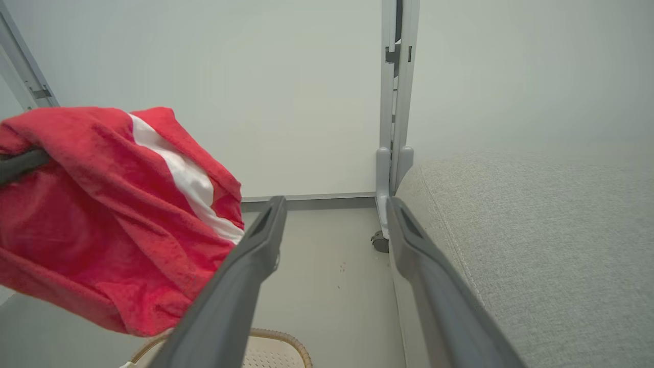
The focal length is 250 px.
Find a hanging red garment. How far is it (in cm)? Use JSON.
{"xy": [113, 214], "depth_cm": 17.4}
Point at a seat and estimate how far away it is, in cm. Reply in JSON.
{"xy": [537, 246], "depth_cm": 24.7}
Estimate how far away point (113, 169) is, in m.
0.17
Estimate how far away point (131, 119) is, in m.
0.18
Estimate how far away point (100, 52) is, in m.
0.64
